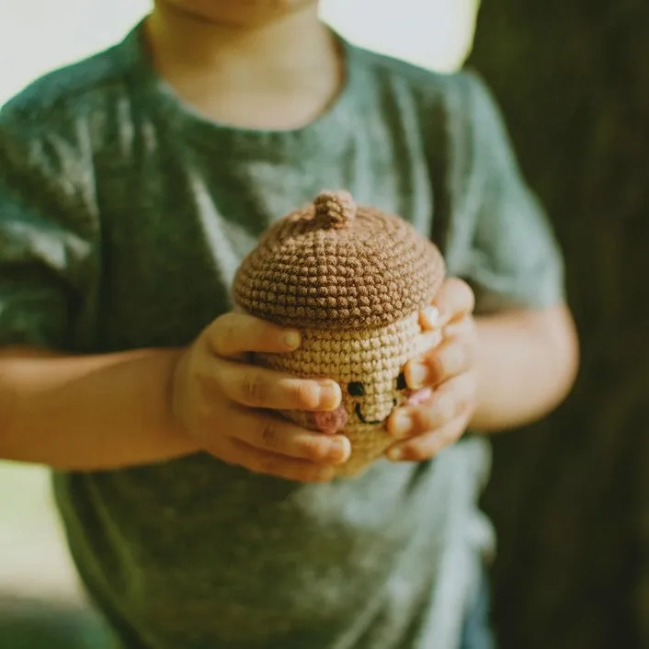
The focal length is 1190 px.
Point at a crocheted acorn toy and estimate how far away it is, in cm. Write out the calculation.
Pixel: (347, 310)
Edge pixels: (322, 194), (374, 459)
Apparent size = √((374 - 322)² + (459 - 194)²) = 270 px
Actual size ≈ 9.8 cm
Distance from the camera = focal length × actual size / apparent size = 1190 × 9.8 / 270 = 43.2 cm
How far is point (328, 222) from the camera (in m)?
0.439
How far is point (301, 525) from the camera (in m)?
0.563
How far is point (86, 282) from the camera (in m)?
0.533
